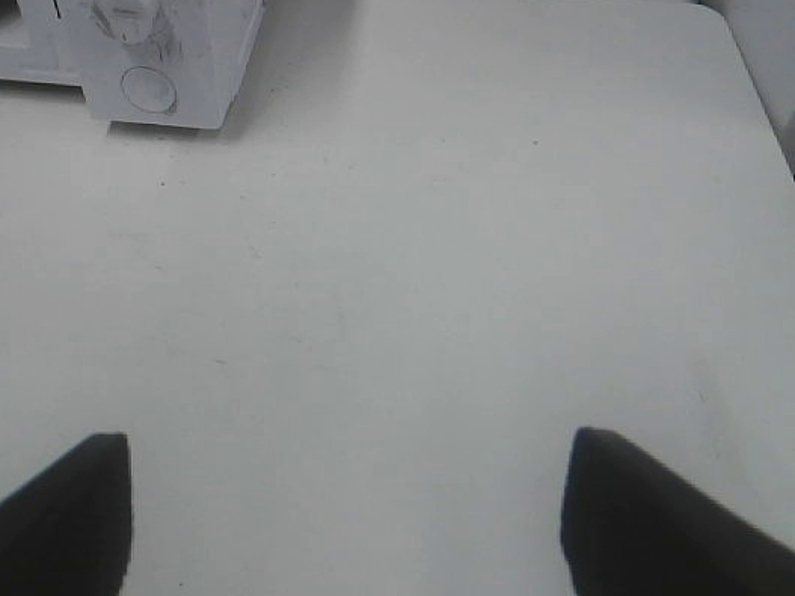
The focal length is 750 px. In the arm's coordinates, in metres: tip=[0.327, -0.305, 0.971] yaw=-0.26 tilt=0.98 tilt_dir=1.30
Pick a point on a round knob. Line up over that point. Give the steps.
Round knob: pixel (125, 5)
Where the gripper would land: below the picture
Offset right in the picture ≈ -0.120 m
Offset up in the picture ≈ 0.343 m
Picture right, in the arm's axes = (cos(yaw), sin(yaw)) = (cos(-0.26), sin(-0.26)) = (0.966, -0.257)
Picture up, in the arm's axes = (-sin(yaw), cos(yaw)) = (0.257, 0.966)
Move = offset right × picture right + offset up × picture up = -0.120 × (0.966, -0.257) + 0.343 × (0.257, 0.966) = (-0.028, 0.362) m
Goal = tip + move = (0.327, -0.305) + (-0.028, 0.362) = (0.299, 0.057) m
Distance to move = √((-0.028)² + 0.362²) = 0.363 m
Lined up to begin with (within 0.02 m)? 0.363 ≥ 0.02, so no
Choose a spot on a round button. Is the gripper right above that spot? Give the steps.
Round button: pixel (148, 91)
Where the gripper would land: below the picture
Offset right in the picture ≈ -0.121 m
Offset up in the picture ≈ 0.354 m
Picture right, in the arm's axes = (cos(yaw), sin(yaw)) = (cos(-0.26), sin(-0.26)) = (0.966, -0.257)
Picture up, in the arm's axes = (-sin(yaw), cos(yaw)) = (0.257, 0.966)
Move = offset right × picture right + offset up × picture up = -0.121 × (0.966, -0.257) + 0.354 × (0.257, 0.966) = (-0.026, 0.373) m
Goal = tip + move = (0.327, -0.305) + (-0.026, 0.373) = (0.301, 0.068) m
Distance to move = √((-0.026)² + 0.373²) = 0.374 m
Lined up (within 0.02 m)? 0.374 ≥ 0.02, so no
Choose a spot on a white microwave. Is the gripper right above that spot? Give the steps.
White microwave: pixel (153, 32)
Where the gripper would land: below the picture
Offset right in the picture ≈ -0.111 m
Offset up in the picture ≈ 0.354 m
Picture right, in the arm's axes = (cos(yaw), sin(yaw)) = (cos(-0.26), sin(-0.26)) = (0.966, -0.257)
Picture up, in the arm's axes = (-sin(yaw), cos(yaw)) = (0.257, 0.966)
Move = offset right × picture right + offset up × picture up = -0.111 × (0.966, -0.257) + 0.354 × (0.257, 0.966) = (-0.016, 0.370) m
Goal = tip + move = (0.327, -0.305) + (-0.016, 0.370) = (0.311, 0.065) m
Distance to move = √((-0.016)² + 0.370²) = 0.370 m
Lined up (within 0.02 m)? 0.370 ≥ 0.02, so no
